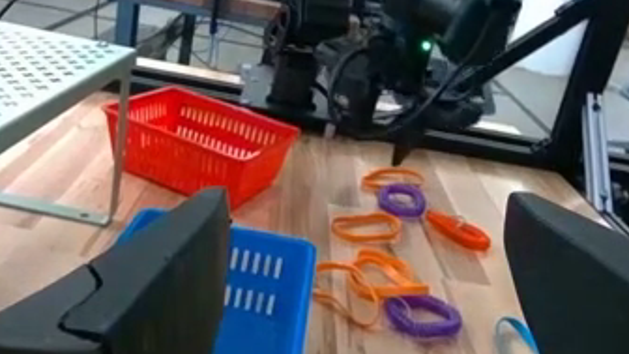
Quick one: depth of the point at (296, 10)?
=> 669 mm
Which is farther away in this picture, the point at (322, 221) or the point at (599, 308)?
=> the point at (322, 221)
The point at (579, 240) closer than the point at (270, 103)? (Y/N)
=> Y
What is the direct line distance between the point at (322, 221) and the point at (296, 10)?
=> 262 mm
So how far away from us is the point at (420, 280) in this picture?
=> 483 mm
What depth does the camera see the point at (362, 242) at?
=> 522 mm
